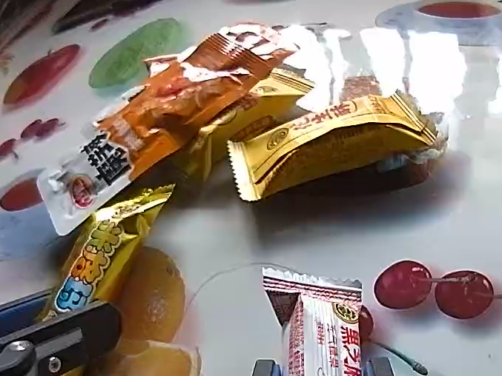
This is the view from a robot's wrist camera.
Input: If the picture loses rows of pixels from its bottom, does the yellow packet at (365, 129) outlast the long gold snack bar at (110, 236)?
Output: yes
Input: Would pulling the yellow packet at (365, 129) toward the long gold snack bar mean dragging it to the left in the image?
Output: yes
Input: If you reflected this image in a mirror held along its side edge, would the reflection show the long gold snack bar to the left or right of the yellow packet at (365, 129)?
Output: right
